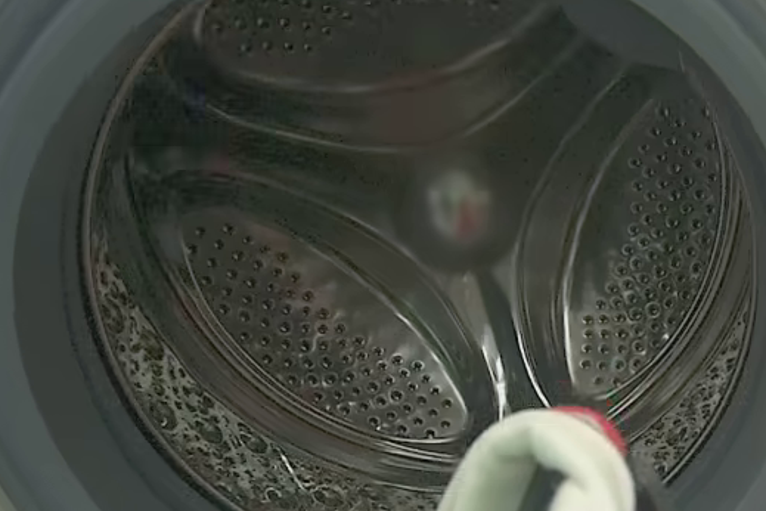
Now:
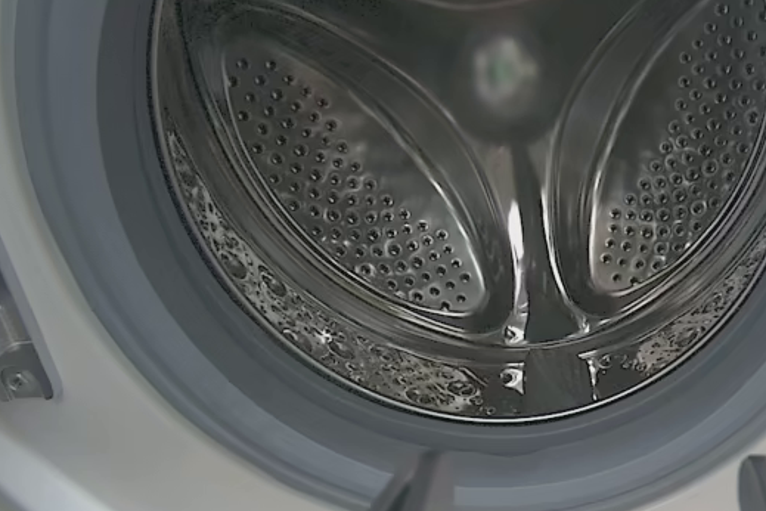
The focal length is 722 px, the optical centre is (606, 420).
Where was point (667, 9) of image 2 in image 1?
[609, 120]
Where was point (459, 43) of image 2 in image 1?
[410, 182]
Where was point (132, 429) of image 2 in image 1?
out of view
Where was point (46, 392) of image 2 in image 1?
out of view
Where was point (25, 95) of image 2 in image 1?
out of view
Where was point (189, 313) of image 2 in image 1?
out of view
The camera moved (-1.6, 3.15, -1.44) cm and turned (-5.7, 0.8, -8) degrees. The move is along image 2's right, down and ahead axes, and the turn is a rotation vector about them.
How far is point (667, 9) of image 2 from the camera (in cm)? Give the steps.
Same point in image 1: (609, 120)
Lens distortion: too large to triangulate
Depth by eye ≈ 54.8 cm
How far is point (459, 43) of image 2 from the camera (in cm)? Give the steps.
Same point in image 1: (410, 182)
Lens distortion: too large to triangulate
Depth by eye ≈ 55.5 cm
